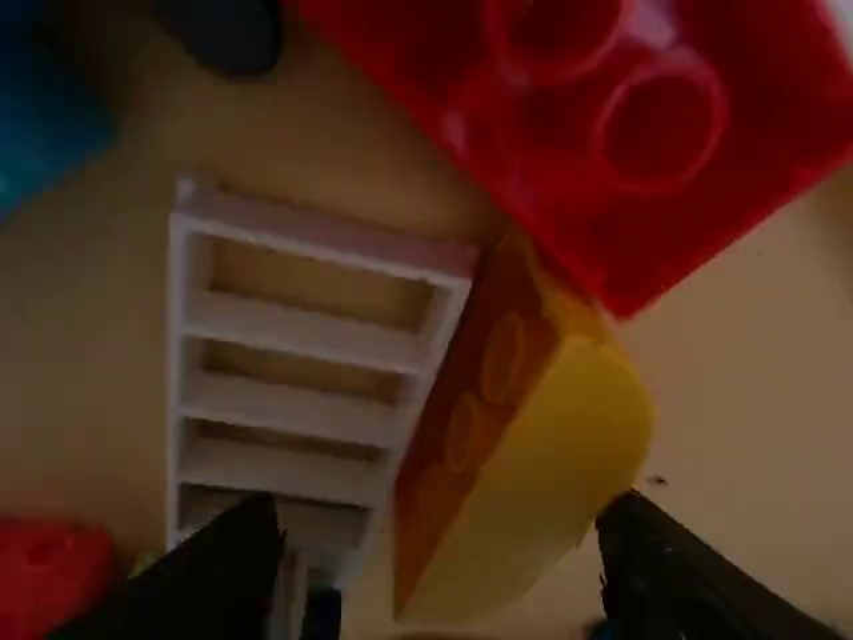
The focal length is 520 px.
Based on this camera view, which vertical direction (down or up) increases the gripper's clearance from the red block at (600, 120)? down
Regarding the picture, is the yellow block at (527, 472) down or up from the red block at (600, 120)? down
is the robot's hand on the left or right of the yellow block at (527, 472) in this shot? left
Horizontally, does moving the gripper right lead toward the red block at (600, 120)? yes
